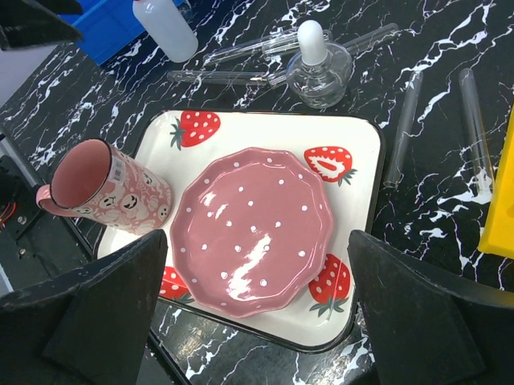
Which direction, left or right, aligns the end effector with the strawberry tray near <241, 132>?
left

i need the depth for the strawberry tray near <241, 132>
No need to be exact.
433 mm

